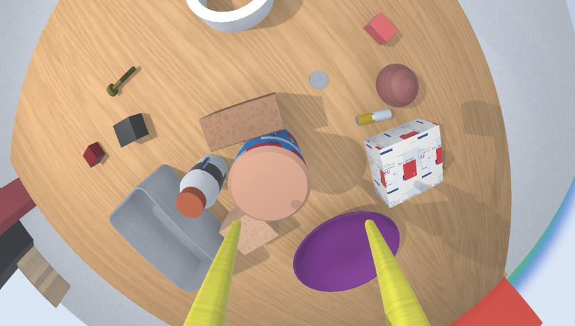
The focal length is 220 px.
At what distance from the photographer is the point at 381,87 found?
0.23 metres

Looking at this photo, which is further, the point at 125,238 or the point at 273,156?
the point at 125,238

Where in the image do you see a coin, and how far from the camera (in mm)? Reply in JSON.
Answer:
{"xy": [318, 79], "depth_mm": 256}

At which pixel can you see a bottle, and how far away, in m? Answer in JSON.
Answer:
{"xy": [201, 185], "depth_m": 0.211}

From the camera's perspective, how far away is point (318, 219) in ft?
1.08

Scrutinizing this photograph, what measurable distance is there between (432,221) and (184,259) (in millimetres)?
477

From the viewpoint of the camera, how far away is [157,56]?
22.9cm

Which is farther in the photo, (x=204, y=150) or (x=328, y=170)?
(x=328, y=170)

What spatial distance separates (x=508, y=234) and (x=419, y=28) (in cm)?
75.9

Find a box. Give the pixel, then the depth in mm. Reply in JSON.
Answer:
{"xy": [243, 121], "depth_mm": 201}

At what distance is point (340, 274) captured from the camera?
0.36 m

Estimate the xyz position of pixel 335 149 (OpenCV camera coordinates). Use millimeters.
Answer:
(66, -18, 292)

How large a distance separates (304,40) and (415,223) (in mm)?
367

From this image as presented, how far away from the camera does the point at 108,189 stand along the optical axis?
0.29m

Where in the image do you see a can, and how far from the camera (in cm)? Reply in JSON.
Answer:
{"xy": [270, 177], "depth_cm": 18.0}

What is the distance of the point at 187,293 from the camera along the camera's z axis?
38.5cm

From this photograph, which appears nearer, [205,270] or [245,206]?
[245,206]

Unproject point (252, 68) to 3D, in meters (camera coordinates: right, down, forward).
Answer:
(-0.043, -0.116, 0.248)

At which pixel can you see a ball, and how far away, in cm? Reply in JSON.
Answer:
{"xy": [397, 85], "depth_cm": 21.4}

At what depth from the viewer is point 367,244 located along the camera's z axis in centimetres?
35.3

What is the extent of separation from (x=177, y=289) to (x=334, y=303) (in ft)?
1.17

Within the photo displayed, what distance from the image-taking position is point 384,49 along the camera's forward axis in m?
0.25

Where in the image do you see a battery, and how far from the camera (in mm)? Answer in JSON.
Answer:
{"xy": [373, 117], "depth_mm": 265}
